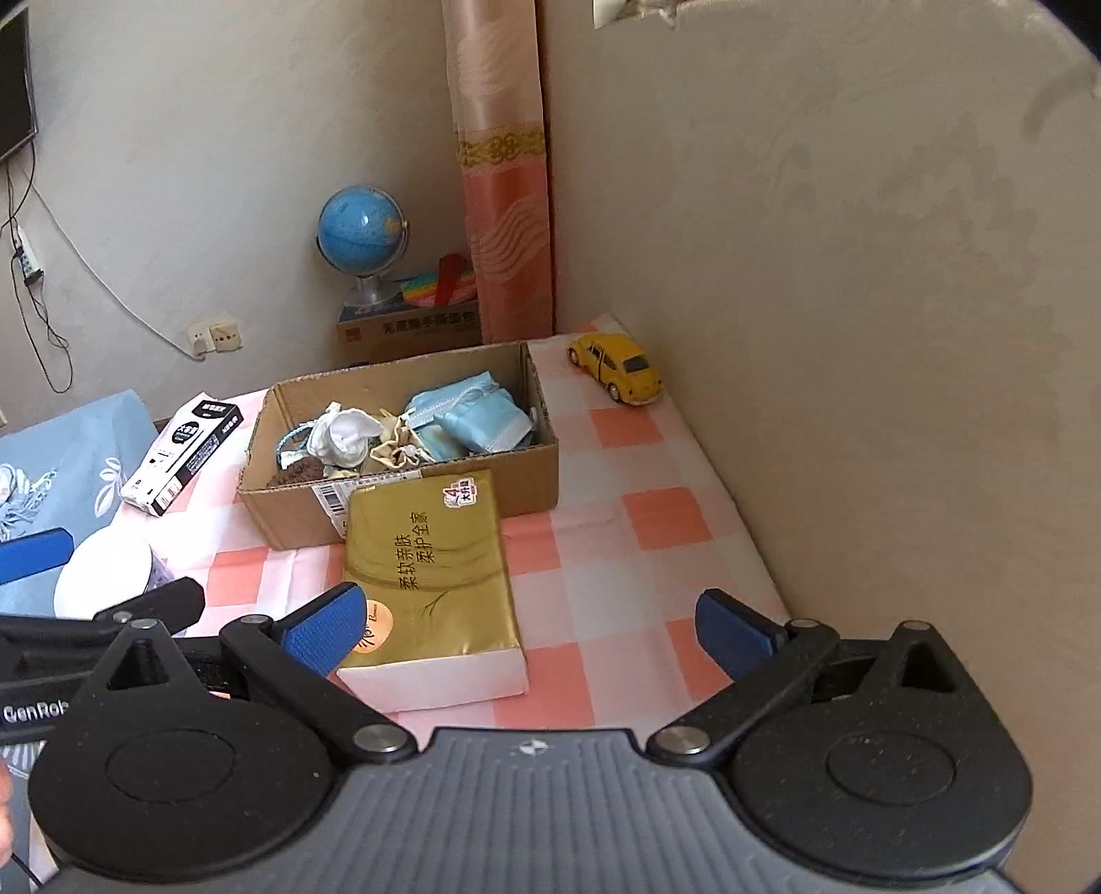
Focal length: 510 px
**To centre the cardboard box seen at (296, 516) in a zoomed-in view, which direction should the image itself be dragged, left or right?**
Right.

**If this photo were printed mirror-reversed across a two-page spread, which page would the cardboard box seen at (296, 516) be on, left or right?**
Right.

